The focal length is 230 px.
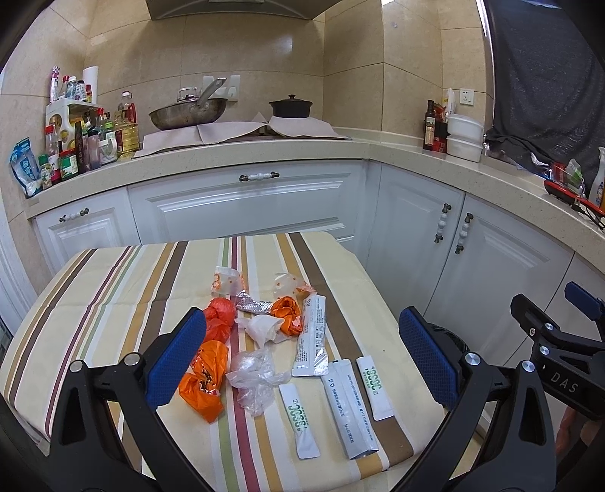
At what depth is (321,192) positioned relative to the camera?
0.78m

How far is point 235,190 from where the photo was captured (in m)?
0.65

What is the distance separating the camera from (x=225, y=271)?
36.0 centimetres

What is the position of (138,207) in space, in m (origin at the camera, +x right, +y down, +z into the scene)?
(-0.467, -0.106, 0.539)

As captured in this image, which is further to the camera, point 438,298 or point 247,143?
point 438,298

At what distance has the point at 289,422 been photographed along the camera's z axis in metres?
0.20

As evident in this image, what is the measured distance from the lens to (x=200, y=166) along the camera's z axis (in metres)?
0.56

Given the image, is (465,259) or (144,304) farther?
(465,259)

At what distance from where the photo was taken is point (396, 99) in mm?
800

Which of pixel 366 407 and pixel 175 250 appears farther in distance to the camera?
pixel 175 250

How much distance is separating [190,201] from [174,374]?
0.62m

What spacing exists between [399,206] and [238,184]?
20.57 inches

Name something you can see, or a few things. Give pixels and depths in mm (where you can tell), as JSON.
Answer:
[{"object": "foil strip", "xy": [253, 304], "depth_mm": 342}, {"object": "black pot", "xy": [290, 107], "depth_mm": 832}, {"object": "crumpled clear plastic bag", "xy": [255, 376]}, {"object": "striped tablecloth", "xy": [113, 287], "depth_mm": 360}, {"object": "white tissue", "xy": [261, 327], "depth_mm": 273}, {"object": "wok", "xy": [187, 115], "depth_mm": 629}]

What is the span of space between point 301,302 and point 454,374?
0.963ft

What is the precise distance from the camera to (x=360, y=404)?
0.660 feet

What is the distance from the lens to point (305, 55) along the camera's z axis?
3.232 ft

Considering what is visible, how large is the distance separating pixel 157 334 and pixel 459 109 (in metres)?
1.41

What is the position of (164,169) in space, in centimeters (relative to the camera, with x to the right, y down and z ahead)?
(-36.5, -19.8, 51.3)
